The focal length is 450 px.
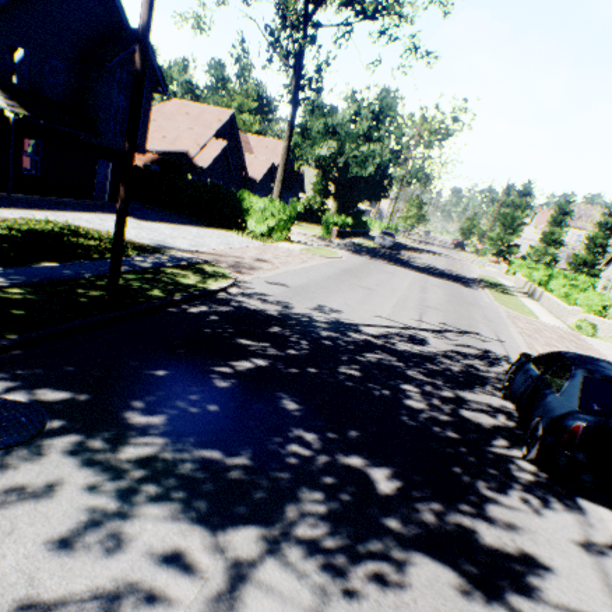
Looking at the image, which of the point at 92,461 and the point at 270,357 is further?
the point at 270,357

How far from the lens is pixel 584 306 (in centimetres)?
2471

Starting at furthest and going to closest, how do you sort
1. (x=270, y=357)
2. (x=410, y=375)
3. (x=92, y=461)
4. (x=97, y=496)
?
(x=410, y=375)
(x=270, y=357)
(x=92, y=461)
(x=97, y=496)

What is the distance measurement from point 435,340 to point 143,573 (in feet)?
38.0

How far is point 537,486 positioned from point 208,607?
17.4ft

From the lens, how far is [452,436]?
7.45 meters

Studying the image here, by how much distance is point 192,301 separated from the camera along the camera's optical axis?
11.1 meters

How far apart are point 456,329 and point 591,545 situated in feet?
35.5

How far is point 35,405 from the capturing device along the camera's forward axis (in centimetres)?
501

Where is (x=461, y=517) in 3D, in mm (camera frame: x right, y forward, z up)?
(1827, 5313, -2528)

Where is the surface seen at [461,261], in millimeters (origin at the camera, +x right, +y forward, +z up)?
(18310, 56438, 4933)

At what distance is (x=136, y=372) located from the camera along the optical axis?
6554 millimetres

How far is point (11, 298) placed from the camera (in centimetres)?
775

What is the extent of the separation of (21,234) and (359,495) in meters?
12.8

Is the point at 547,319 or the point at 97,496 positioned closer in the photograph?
the point at 97,496

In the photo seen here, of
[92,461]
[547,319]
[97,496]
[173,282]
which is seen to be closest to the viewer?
[97,496]

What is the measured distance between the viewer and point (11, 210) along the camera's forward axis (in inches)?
640

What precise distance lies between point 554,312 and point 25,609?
29.1 m

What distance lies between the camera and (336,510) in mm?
4748

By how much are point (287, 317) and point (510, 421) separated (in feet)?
18.5

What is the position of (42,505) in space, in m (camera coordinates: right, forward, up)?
(-2.35, 3.62, -1.78)

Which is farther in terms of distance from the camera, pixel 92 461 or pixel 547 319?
pixel 547 319

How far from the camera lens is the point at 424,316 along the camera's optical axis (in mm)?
16801
